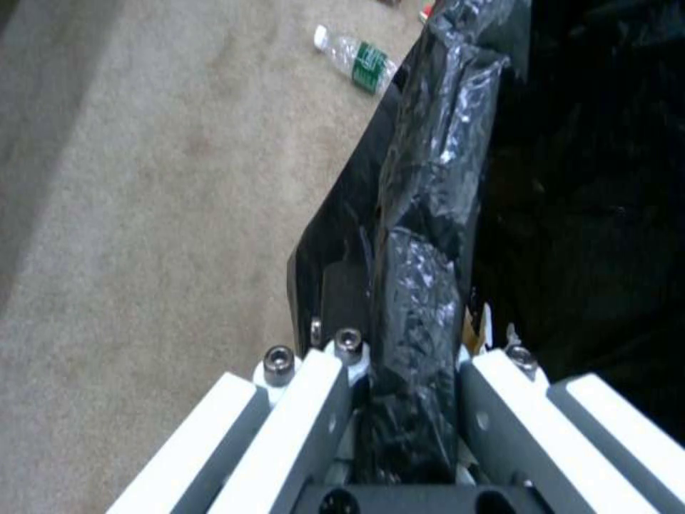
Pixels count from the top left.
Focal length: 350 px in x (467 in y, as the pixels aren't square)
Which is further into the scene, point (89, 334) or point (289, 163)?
Point (289, 163)
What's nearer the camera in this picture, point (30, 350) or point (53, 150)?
Point (30, 350)
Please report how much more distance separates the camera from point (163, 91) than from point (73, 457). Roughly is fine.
182 millimetres
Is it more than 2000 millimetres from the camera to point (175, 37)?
Nope
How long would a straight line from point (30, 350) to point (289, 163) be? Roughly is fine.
403 millimetres
